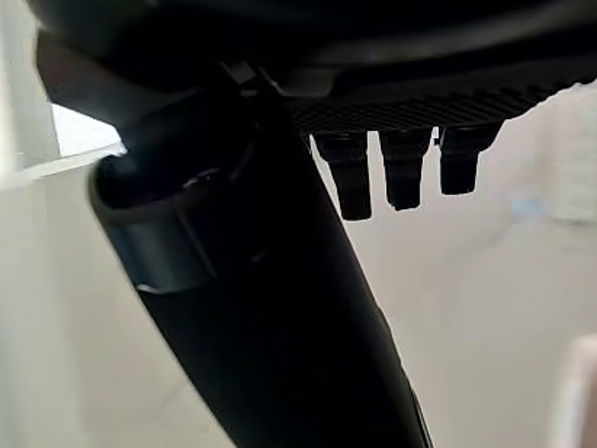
For the spot at pixel column 343, row 297 versus the spot at pixel column 590, row 186, the deeper object is the spot at pixel column 590, row 186.
The straight-line distance between the spot at pixel column 360, row 322 and the spot at pixel column 587, row 214 is seventy-seven centimetres.
Along the camera's viewing axis, the spot at pixel column 356, row 296 is eight centimetres out.
Along the camera's viewing axis, the spot at pixel column 587, row 214 is sixty-nine centimetres out.
